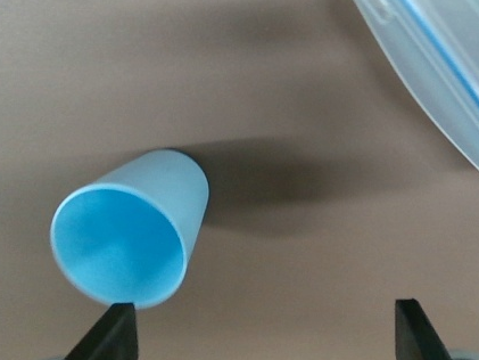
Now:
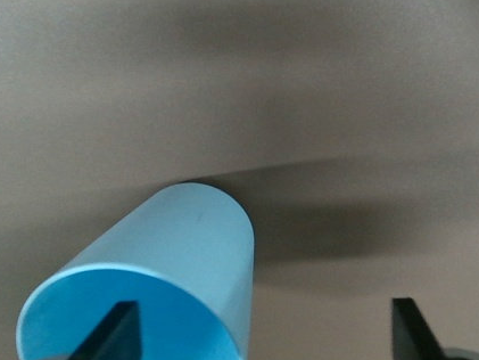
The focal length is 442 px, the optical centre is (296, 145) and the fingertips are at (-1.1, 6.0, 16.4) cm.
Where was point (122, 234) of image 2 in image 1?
[119, 174]
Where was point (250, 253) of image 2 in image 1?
[205, 199]
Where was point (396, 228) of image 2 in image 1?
[308, 186]
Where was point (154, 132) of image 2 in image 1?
[143, 114]
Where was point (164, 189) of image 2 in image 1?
[149, 153]
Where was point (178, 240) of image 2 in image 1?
[154, 180]
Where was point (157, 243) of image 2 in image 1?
[144, 180]
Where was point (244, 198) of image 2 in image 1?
[203, 163]
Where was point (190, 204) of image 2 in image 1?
[167, 162]
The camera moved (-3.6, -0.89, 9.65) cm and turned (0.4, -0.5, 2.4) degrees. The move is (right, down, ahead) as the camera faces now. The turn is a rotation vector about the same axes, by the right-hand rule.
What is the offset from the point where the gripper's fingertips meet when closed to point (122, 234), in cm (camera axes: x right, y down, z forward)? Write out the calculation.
Match in image 1: (119, 174)
Lens distortion: small
Without the rotation = (119, 174) rotated by (-0.4, 0.5, -2.4) degrees = (125, 184)
Shift in y = 184 − 234 = -50 px
Pixels from centre = 184 − 145 = 39 px
Depth = (focal length × move down − pixels from centre × move ahead) / shift = (442 × (-0.89) − 39 × 9.65) / (-50) = (-393.38 − 376.35) / (-50) = -769.73 / (-50) = 15.4 cm
Right of the camera = (x − centre x) × depth / focal length = (122 − 296) × 15.4 / 442 = -6.1 cm
Down from the camera = (y − centre y) × depth / focal length = (234 − 145) × 15.4 / 442 = 3.1 cm
Offset = (right, down, depth) − fingertips = (-6.1, 3.1, 15.4) − (-1.1, 6.0, 16.4) = (-5.0, -2.9, -1.0) cm
Between the fingers? no
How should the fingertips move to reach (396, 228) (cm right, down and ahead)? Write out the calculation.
Match in image 1: (308, 186)
Lens distortion: small
Without the rotation = (308, 186) rotated by (-0.4, 0.5, -2.4) degrees = (314, 189)
Shift in x = 314 − 396 = -82 px
Pixels from centre = 314 − 296 = 18 px
Depth = (focal length × move right − pixels from centre × move ahead) / shift = (442 × (-3.6) − 18 × 9.65) / (-82) = (-1591.2 − 173.7) / (-82) = -1764.9 / (-82) = 21.5 cm
Right of the camera = (x − centre x) × depth / focal length = (396 − 296) × 21.5 / 442 = 4.9 cm
Down from the camera = (y − centre y) × depth / focal length = (228 − 145) × 21.5 / 442 = 4.0 cm
Offset = (right, down, depth) − fingertips = (4.9, 4.0, 21.5) − (-1.1, 6.0, 16.4) = (6.0, -2.0, 5.1) cm
Between the fingers? no
